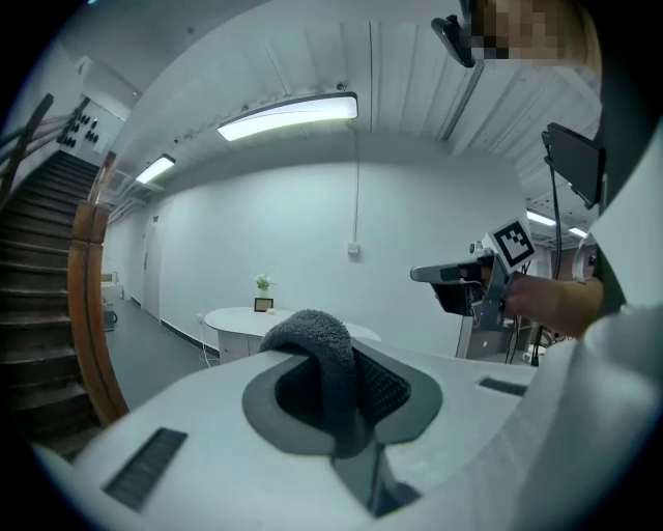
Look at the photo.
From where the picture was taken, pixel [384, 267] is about 1.3m away.
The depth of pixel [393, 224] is 1.3m.
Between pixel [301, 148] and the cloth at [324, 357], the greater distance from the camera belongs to pixel [301, 148].
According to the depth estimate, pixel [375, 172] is 1.3m from the camera.
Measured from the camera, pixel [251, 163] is 1.6m away.
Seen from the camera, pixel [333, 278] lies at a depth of 1.3m.
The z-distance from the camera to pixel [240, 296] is 1.4m.
